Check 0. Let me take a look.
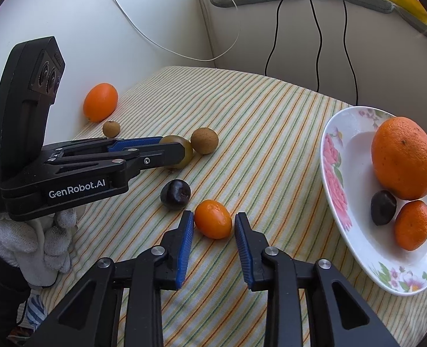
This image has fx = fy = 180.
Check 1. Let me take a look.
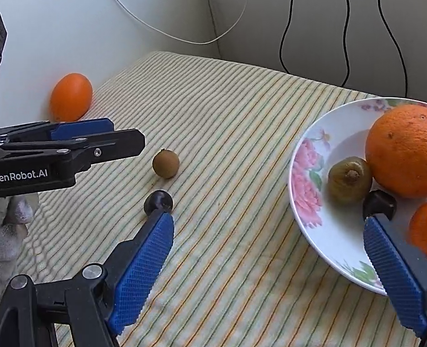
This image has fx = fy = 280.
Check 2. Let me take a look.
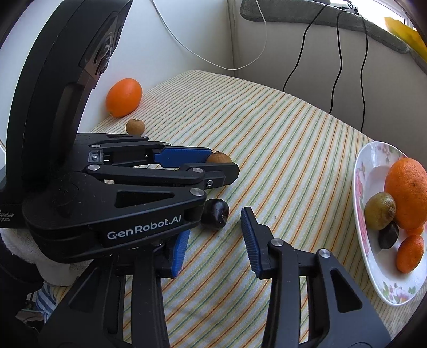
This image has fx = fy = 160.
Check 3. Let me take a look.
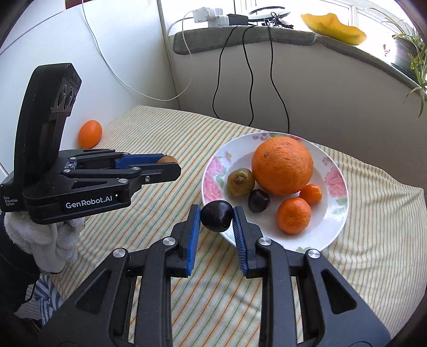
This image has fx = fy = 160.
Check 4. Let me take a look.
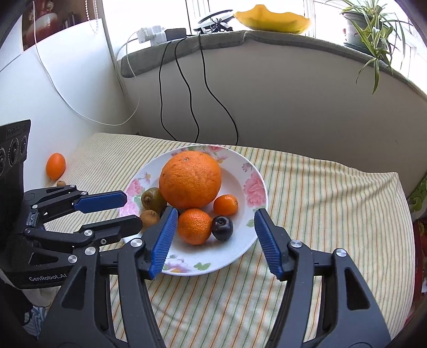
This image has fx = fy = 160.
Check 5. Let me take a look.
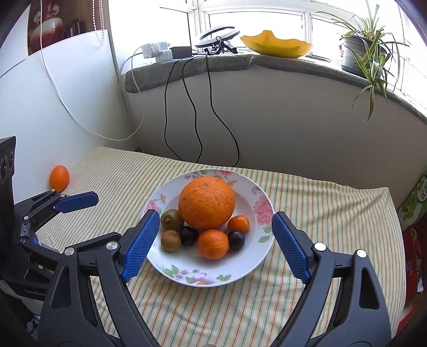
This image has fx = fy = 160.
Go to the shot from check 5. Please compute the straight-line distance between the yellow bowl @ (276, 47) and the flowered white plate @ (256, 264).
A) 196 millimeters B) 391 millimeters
B
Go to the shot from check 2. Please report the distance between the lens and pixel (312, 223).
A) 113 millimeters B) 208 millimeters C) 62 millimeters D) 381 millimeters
A
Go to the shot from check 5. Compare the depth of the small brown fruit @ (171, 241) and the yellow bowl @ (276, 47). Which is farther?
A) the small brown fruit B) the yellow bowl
B
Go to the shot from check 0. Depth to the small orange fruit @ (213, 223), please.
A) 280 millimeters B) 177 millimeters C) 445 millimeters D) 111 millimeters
D
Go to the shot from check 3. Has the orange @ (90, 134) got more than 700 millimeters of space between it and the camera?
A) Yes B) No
B
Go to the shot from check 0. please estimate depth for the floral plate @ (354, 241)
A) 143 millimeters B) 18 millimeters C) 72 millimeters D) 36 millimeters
C
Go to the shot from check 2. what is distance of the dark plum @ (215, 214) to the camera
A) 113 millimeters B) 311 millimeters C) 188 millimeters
A
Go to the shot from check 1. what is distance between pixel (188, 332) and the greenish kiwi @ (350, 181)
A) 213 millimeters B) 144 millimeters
B
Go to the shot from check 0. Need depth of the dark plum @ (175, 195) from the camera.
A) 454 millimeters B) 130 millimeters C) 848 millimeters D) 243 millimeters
B
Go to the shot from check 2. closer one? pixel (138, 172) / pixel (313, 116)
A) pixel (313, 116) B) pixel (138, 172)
B
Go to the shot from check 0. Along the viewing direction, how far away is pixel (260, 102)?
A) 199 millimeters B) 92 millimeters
A
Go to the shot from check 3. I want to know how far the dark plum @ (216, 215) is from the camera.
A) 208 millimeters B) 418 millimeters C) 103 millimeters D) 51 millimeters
C
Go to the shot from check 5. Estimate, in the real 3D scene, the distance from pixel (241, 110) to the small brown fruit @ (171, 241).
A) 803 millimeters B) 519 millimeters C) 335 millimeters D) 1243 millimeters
C
